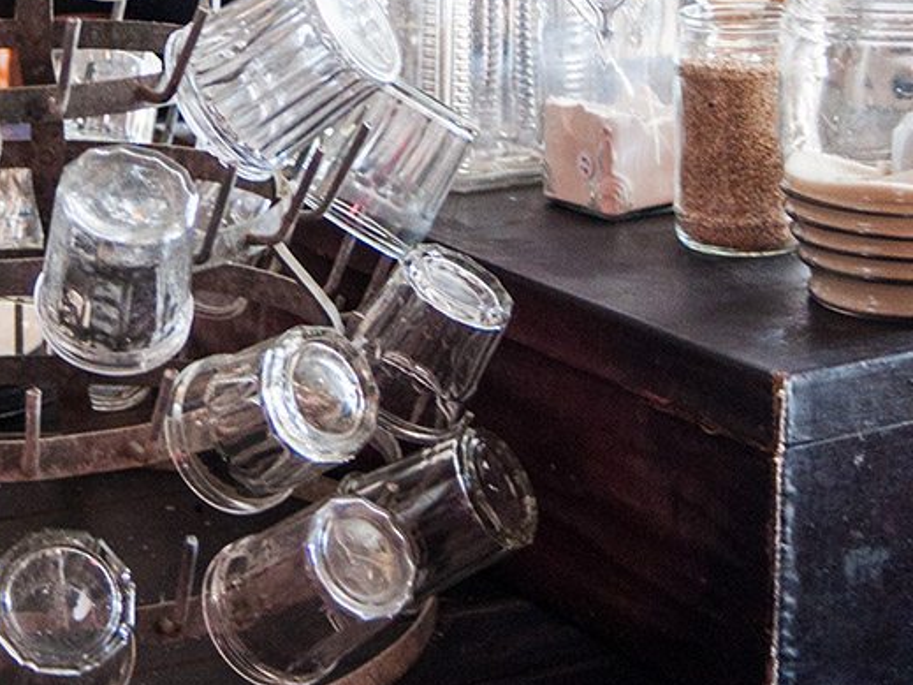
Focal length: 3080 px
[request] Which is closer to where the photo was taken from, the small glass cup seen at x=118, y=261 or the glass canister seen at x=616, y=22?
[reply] It looks like the small glass cup is nearer.
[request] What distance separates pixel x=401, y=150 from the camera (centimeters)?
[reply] 133.3 cm, roughly.
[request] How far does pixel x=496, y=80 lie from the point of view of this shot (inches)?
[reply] Around 62.3 in.
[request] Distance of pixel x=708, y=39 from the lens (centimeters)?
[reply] The camera is 140.8 cm from pixel x=708, y=39.
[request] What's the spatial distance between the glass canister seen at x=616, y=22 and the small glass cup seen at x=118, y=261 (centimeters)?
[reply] That's roughly 40.4 cm.
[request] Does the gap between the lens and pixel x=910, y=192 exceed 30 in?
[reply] yes
